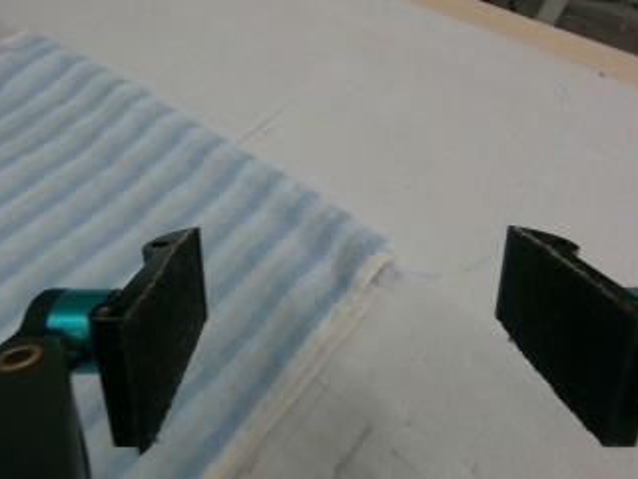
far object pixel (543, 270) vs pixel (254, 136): pixel (254, 136)
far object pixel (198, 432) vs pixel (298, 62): pixel (298, 62)
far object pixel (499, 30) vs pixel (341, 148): pixel (499, 30)
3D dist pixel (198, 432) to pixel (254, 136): 15 cm
